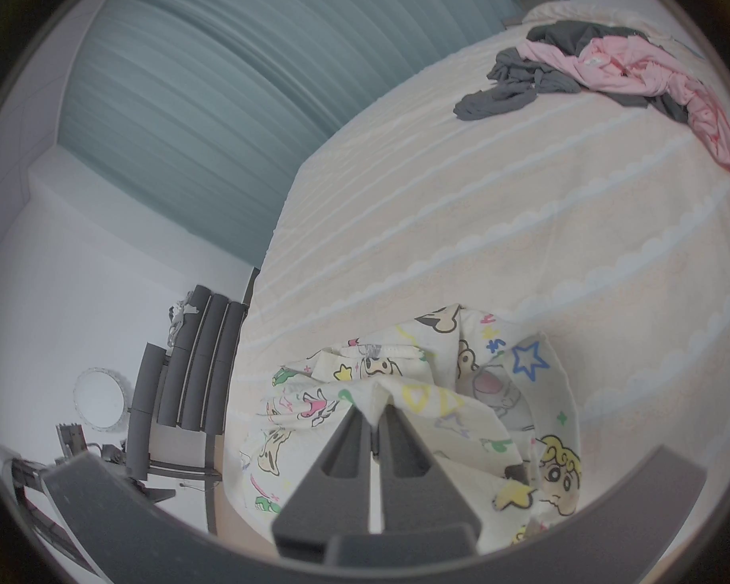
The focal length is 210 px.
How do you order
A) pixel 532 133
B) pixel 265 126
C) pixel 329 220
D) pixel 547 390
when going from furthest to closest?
1. pixel 265 126
2. pixel 329 220
3. pixel 532 133
4. pixel 547 390

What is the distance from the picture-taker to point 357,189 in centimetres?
39.2

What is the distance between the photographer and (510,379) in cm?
11.2

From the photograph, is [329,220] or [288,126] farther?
[288,126]

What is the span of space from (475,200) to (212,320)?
2.000 metres

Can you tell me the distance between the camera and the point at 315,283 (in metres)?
0.334

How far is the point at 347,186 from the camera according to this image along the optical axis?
435 mm

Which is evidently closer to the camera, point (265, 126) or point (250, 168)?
point (265, 126)

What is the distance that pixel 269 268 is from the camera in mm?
555

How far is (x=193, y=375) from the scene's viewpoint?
1.220m

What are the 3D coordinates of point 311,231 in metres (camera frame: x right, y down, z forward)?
(-0.123, -0.138, 0.451)

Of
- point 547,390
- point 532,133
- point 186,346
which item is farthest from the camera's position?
point 186,346

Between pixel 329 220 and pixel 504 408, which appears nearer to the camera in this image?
pixel 504 408

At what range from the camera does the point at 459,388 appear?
126mm

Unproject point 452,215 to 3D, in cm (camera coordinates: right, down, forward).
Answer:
(9.6, -8.4, 20.7)

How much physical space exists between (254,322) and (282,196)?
1.444m

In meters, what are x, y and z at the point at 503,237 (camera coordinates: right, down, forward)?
(0.124, -0.049, 0.159)

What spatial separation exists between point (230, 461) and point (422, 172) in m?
0.625

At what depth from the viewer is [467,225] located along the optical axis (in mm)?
190

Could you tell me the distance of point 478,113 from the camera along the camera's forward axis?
23.9 centimetres

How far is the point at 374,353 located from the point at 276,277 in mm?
401

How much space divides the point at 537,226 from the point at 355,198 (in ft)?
1.026

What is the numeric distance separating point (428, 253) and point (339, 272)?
14.0cm
